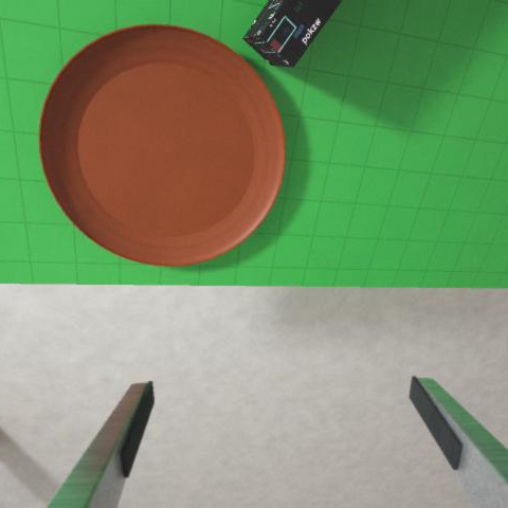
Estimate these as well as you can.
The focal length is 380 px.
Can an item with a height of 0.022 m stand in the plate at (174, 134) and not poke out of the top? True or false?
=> false
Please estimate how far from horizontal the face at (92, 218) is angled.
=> approximately 21°
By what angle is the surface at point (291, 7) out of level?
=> approximately 0°
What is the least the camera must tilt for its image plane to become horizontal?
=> approximately 30°
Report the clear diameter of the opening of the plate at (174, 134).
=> approximately 0.257 m
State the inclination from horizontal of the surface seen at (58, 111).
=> approximately 24°
